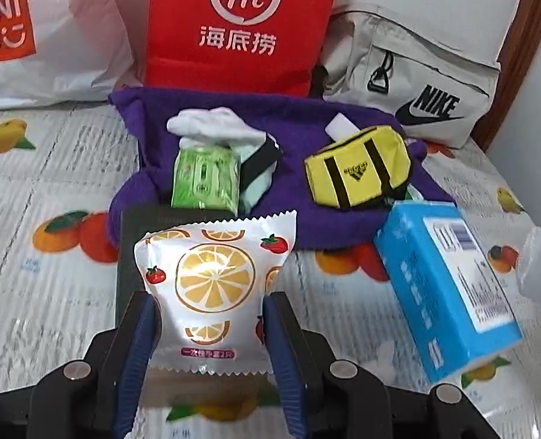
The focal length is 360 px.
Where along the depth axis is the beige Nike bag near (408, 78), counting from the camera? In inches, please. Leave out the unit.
18.8
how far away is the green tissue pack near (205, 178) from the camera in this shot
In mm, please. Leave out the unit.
295
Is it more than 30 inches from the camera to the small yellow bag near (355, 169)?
no
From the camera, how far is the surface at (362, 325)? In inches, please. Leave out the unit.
11.3
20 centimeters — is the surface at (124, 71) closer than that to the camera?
no
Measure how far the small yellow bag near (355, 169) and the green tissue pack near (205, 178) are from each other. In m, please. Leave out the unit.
0.159
